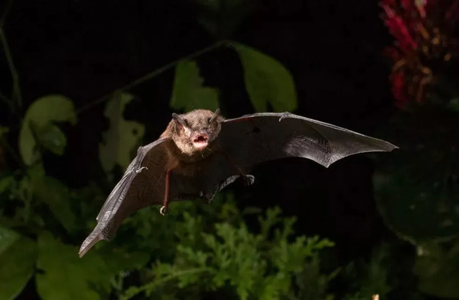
(1) From the camera, how far is the flying bat at pixel (219, 158)?
[A] 6in
[B] 9in
[C] 19in
[D] 13in
Solution: C
